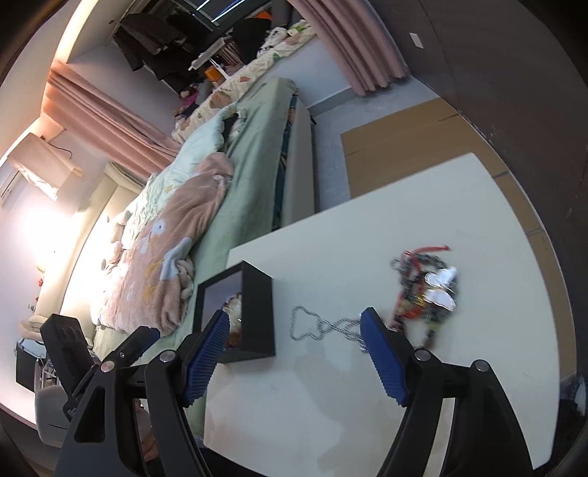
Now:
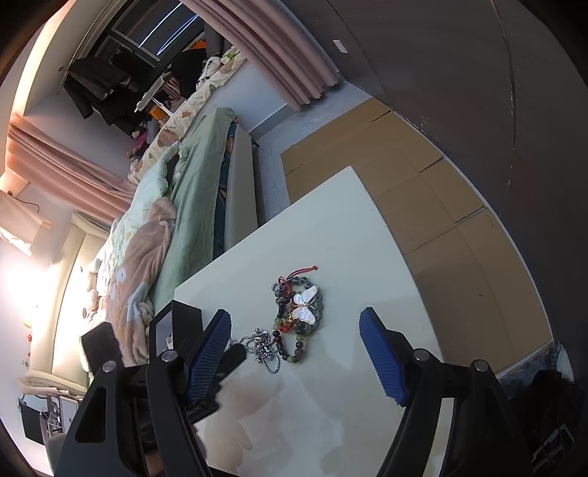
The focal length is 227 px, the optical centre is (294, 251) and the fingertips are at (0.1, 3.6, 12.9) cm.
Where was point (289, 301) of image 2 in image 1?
[418, 281]
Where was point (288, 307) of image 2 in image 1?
[416, 288]
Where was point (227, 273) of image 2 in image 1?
[312, 242]
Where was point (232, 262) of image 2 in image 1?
[318, 230]
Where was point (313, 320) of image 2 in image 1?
[452, 306]
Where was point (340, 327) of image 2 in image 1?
[474, 316]
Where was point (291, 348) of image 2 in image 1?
[414, 337]
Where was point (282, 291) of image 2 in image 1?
[409, 268]
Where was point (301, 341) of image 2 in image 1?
[432, 329]
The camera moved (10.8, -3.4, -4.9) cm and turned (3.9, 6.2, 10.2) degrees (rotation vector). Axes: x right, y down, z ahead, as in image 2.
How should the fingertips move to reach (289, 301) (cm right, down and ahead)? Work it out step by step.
In image 1: (418, 281)
Lens distortion: too large to triangulate
Estimated depth ≈ 25.2 cm
Right of the camera = (x − centre x) × depth / focal length = (289 − 294) × 25.2 / 227 = -0.6 cm
Down from the camera = (y − centre y) × depth / focal length = (301 − 251) × 25.2 / 227 = 5.6 cm
From the fingertips = (right, down, depth) − fingertips = (-0.6, 5.6, 25.2) − (0.1, 3.6, 12.9) = (-0.7, 2.0, 12.3) cm
Is that point where the fingertips would close? no
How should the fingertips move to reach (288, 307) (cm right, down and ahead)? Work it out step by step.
In image 1: (416, 288)
Lens distortion: too large to triangulate
Estimated depth ≈ 24.8 cm
Right of the camera = (x − centre x) × depth / focal length = (288 − 294) × 24.8 / 227 = -0.7 cm
Down from the camera = (y − centre y) × depth / focal length = (307 − 251) × 24.8 / 227 = 6.1 cm
From the fingertips = (right, down, depth) − fingertips = (-0.7, 6.1, 24.8) − (0.1, 3.6, 12.9) = (-0.8, 2.5, 11.9) cm
Is that point where the fingertips would close? no
